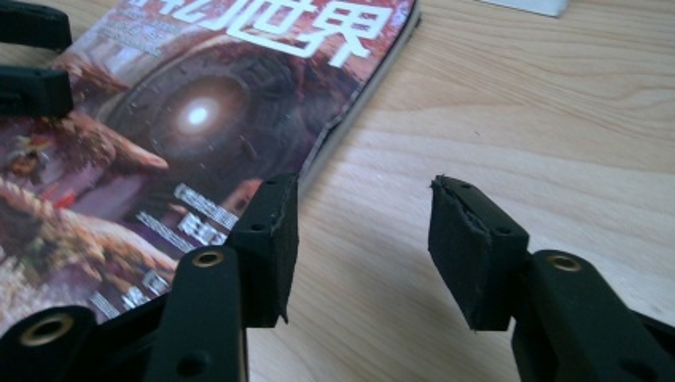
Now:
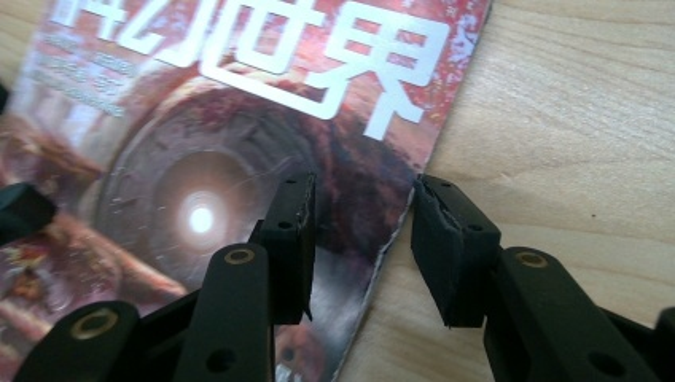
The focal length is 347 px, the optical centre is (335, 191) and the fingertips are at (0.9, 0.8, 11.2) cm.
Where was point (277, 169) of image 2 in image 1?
[265, 84]
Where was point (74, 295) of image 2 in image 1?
[66, 170]
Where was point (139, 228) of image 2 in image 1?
[145, 122]
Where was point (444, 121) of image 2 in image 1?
[383, 56]
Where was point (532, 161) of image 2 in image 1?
[439, 101]
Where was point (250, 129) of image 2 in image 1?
[252, 63]
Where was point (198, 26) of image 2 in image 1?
[232, 10]
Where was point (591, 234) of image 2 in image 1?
[477, 145]
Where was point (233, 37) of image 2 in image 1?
[254, 16]
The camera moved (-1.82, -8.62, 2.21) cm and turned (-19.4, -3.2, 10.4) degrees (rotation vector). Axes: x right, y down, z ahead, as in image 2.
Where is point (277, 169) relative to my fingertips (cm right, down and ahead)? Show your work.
In image 1: (265, 84)
Lens distortion: small
With the camera's turn undone = (265, 84) rotated by (19.4, 3.2, -10.4) degrees = (241, -46)
Parallax in y = -46 − 169 = -215 px
Pixels from centre = -46 − 191 = -237 px
Depth = (focal length × move down − pixels from centre × move ahead) / parallax = (347 × (-8.62) − (-237) × 2.21) / (-215) = (-2991.14 − (-523.77)) / (-215) = -2467.37 / (-215) = 11.5 cm
Right of the camera = (x − centre x) × depth / focal length = (277 − 335) × 11.5 / 347 = -1.9 cm
Down from the camera = (y − centre y) × depth / focal length = (169 − 191) × 11.5 / 347 = -0.7 cm
Offset = (right, down, depth) − fingertips = (-1.9, -0.7, 11.5) − (0.9, 0.8, 11.2) = (-2.8, -1.5, 0.3) cm
Between the fingers? maybe
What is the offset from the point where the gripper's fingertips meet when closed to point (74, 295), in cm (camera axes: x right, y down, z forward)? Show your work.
In image 1: (66, 170)
Lens distortion: small
With the camera's turn undone = (66, 170) rotated by (19.4, 3.2, -10.4) degrees = (72, 99)
Parallax in y = 99 − 295 = -196 px
Pixels from centre = 99 − 191 = -92 px
Depth = (focal length × move down − pixels from centre × move ahead) / parallax = (347 × (-8.62) − (-92) × 2.21) / (-196) = (-2991.14 − (-203.32)) / (-196) = -2787.82 / (-196) = 14.2 cm
Right of the camera ≈ -10.9 cm
Down from the camera ≈ 4.3 cm
Offset = (right, down, depth) − fingertips = (-10.9, 4.3, 14.2) − (0.9, 0.8, 11.2) = (-11.8, 3.5, 3.0) cm
Between the fingers? no
